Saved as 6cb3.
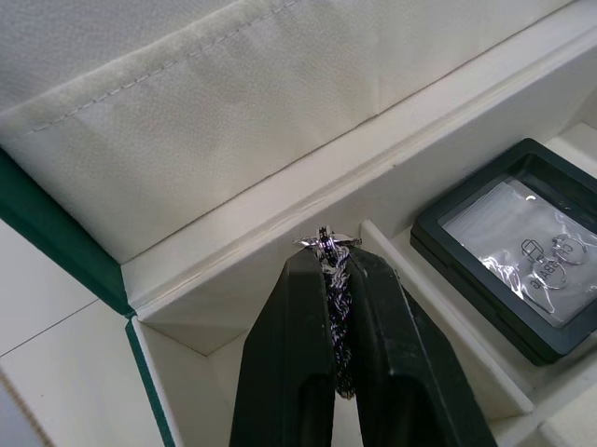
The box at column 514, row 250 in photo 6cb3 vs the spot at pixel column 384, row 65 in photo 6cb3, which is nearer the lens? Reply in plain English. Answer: Going with the spot at pixel column 384, row 65 in photo 6cb3.
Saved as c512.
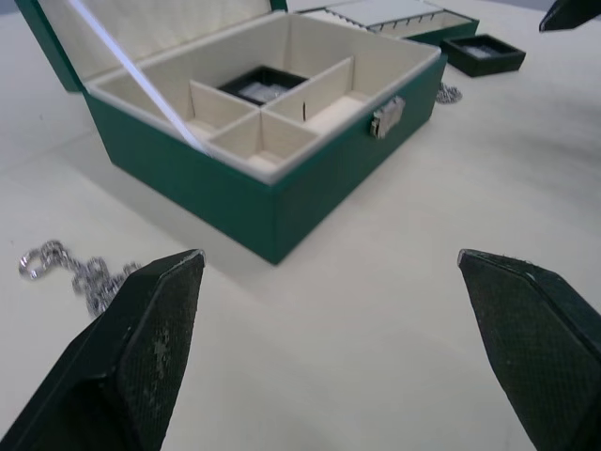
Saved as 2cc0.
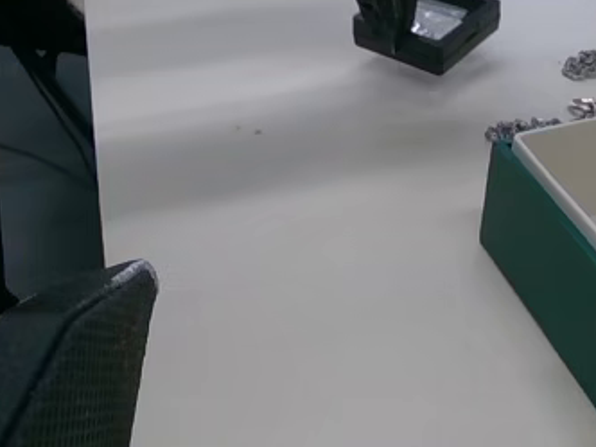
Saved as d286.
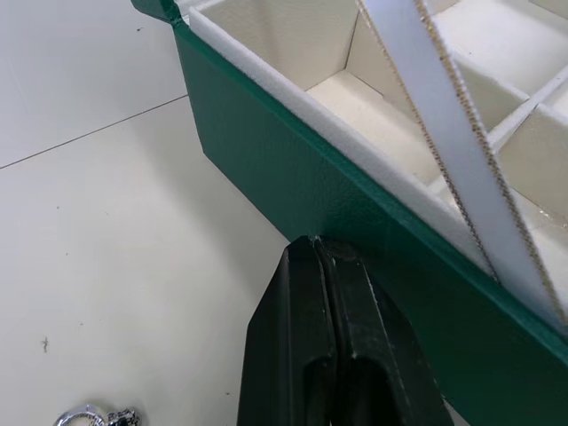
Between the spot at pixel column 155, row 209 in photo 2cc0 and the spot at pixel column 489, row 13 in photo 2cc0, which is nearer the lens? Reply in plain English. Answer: I'd say the spot at pixel column 155, row 209 in photo 2cc0.
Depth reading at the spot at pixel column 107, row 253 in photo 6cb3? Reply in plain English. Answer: Estimated at 11.1 cm.
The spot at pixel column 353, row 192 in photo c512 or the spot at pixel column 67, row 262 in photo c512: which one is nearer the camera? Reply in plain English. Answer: Should be the spot at pixel column 67, row 262 in photo c512.
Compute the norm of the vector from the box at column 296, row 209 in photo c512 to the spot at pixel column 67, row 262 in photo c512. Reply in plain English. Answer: roughly 14.4 cm
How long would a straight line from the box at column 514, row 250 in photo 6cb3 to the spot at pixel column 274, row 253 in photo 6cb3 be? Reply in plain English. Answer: I'd say 10.3 cm.
